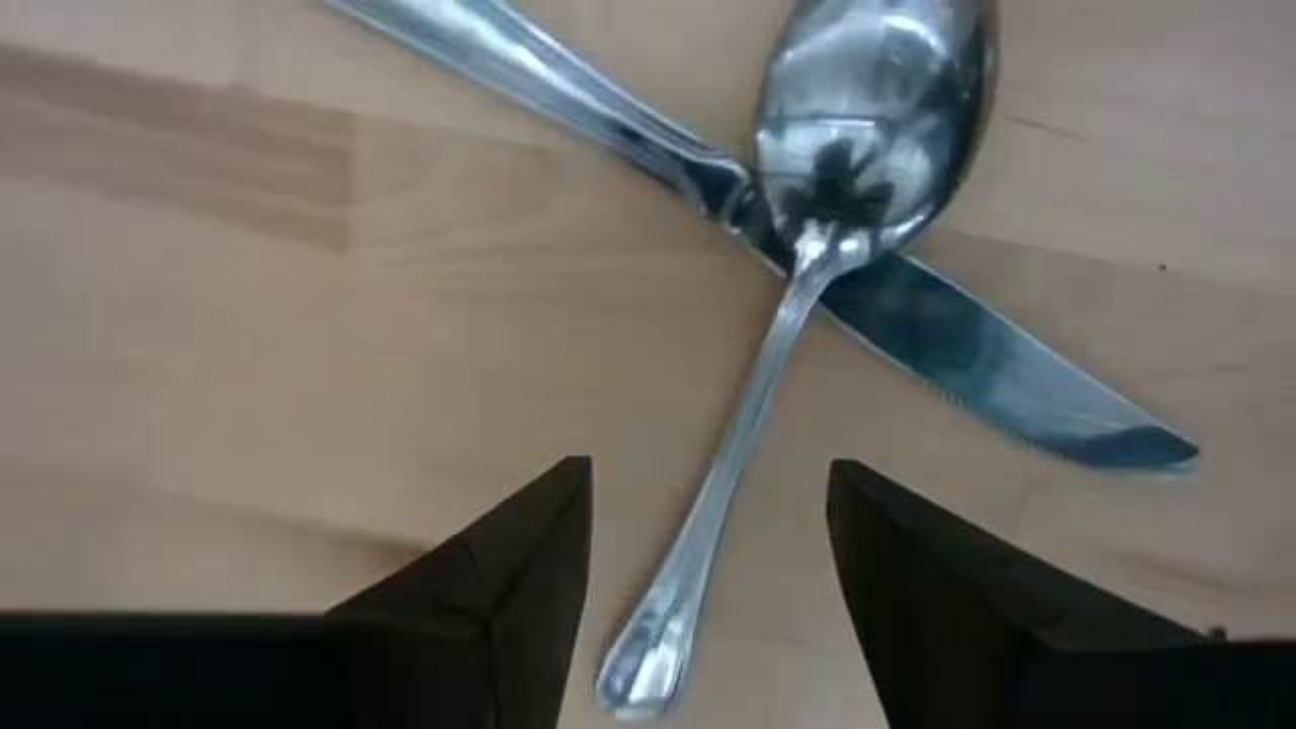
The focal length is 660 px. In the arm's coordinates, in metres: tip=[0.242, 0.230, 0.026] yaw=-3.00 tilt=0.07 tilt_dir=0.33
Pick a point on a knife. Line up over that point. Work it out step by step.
Knife: pixel (898, 304)
Going straight down, the gripper lands at: (712, 400)
Gap right in the image ≈ 0.035 m
Gap up in the image ≈ 0.022 m
Image right, in the arm's axes = (cos(yaw), sin(yaw)) = (cos(-3.00), sin(-3.00)) = (-0.990, -0.141)
Image up, in the arm's axes = (-sin(yaw), cos(yaw)) = (0.141, -0.990)
Move = gap right × image right + gap up × image up = 0.035 × (-0.990, -0.141) + 0.022 × (0.141, -0.990) = (-0.032, -0.027) m
New position = tip + move = (0.242, 0.230) + (-0.032, -0.027) = (0.210, 0.203) m
Distance to move = √((-0.032)² + (-0.027)²) = 0.042 m
Already lined up (within 0.02 m)? 0.042 ≥ 0.02, so no
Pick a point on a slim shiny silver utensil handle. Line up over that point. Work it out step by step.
Slim shiny silver utensil handle: pixel (470, 33)
Going straight down, the gripper lands at: (712, 400)
Gap right in the image ≈ -0.045 m
Gap up in the image ≈ 0.071 m
Image right, in the arm's axes = (cos(yaw), sin(yaw)) = (cos(-3.00), sin(-3.00)) = (-0.990, -0.141)
Image up, in the arm's axes = (-sin(yaw), cos(yaw)) = (0.141, -0.990)
Move = gap right × image right + gap up × image up = -0.045 × (-0.990, -0.141) + 0.071 × (0.141, -0.990) = (0.055, -0.064) m
New position = tip + move = (0.242, 0.230) + (0.055, -0.064) = (0.297, 0.166) m
Distance to move = √(0.055² + (-0.064)²) = 0.084 m
Already lined up (within 0.02 m)? 0.084 ≥ 0.02, so no
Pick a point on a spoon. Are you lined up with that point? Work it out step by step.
Spoon: pixel (879, 77)
Going straight down, the gripper lands at: (712, 400)
Gap right in the image ≈ 0.025 m
Gap up in the image ≈ 0.063 m
Image right, in the arm's axes = (cos(yaw), sin(yaw)) = (cos(-3.00), sin(-3.00)) = (-0.990, -0.141)
Image up, in the arm's axes = (-sin(yaw), cos(yaw)) = (0.141, -0.990)
Move = gap right × image right + gap up × image up = 0.025 × (-0.990, -0.141) + 0.063 × (0.141, -0.990) = (-0.016, -0.066) m
New position = tip + move = (0.242, 0.230) + (-0.016, -0.066) = (0.226, 0.164) m
Distance to move = √((-0.016)² + (-0.066)²) = 0.068 m
Lined up (within 0.02 m)? 0.068 ≥ 0.02, so no
